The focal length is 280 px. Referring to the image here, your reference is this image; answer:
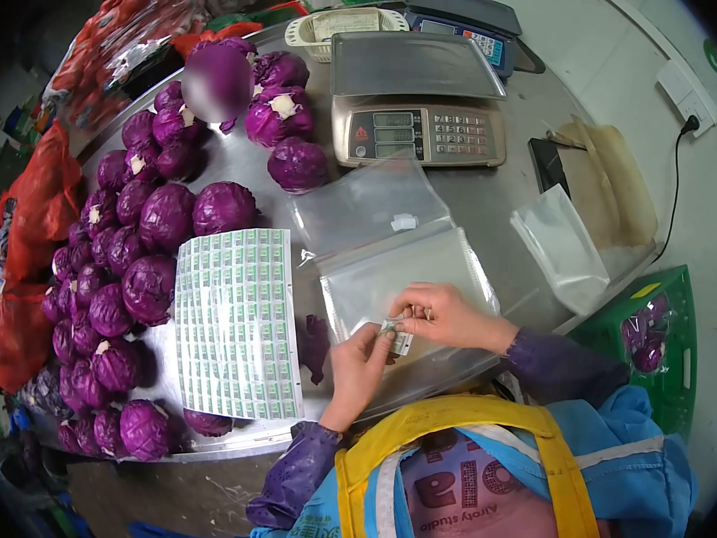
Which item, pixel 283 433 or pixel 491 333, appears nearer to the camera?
pixel 491 333

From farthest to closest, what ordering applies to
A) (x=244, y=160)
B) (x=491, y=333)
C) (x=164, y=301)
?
(x=244, y=160) > (x=164, y=301) > (x=491, y=333)

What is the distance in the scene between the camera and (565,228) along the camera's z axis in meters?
0.453

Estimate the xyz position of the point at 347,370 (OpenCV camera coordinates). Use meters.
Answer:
(-0.013, 0.119, 0.310)

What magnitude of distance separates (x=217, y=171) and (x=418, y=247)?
0.464 m

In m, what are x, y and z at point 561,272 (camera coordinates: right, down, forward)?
(0.400, 0.004, 0.440)

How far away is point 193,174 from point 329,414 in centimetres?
57.7

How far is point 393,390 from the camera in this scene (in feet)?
1.414

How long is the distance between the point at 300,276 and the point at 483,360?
0.353 meters

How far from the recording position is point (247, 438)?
1.355 ft

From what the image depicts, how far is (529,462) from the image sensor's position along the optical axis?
5.79 inches

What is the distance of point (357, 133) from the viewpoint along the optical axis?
0.463 meters

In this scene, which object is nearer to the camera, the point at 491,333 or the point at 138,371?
the point at 491,333

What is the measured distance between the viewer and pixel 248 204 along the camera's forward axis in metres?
0.450

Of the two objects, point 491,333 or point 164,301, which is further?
point 164,301

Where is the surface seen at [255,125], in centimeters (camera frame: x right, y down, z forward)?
(-18.3, -25.6, 42.1)

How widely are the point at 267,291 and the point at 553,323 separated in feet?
1.625

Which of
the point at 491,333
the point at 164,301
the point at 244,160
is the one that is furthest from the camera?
the point at 244,160

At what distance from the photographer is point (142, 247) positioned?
41.7cm

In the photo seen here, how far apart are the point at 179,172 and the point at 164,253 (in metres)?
0.194

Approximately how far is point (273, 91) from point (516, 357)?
22.15 inches

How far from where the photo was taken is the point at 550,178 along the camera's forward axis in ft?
2.773

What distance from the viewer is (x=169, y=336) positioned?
1.520 ft
